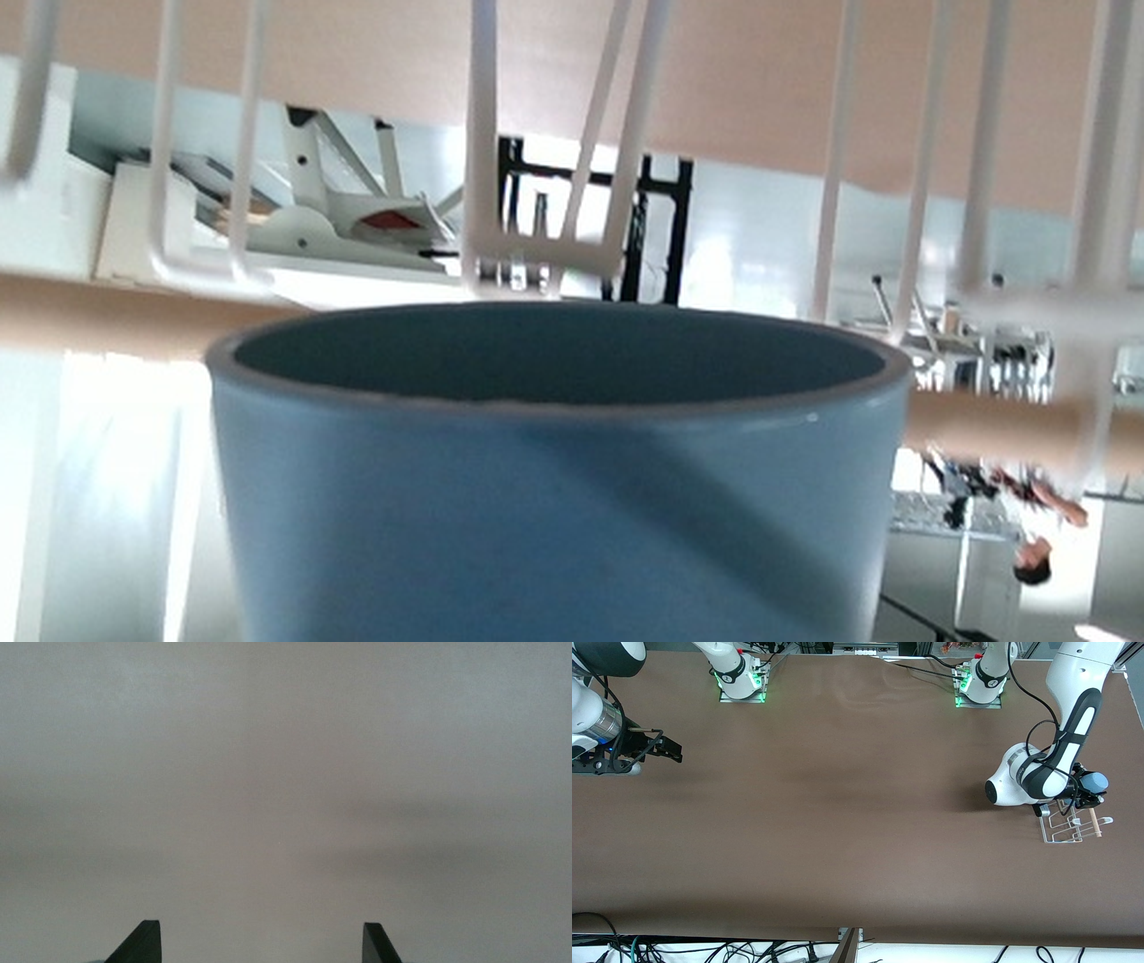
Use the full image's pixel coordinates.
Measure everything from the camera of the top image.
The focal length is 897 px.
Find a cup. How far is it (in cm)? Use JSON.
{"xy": [550, 617], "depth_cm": 7.9}
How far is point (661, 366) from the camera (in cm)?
13.9
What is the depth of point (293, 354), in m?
0.11
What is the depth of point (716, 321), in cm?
13.3
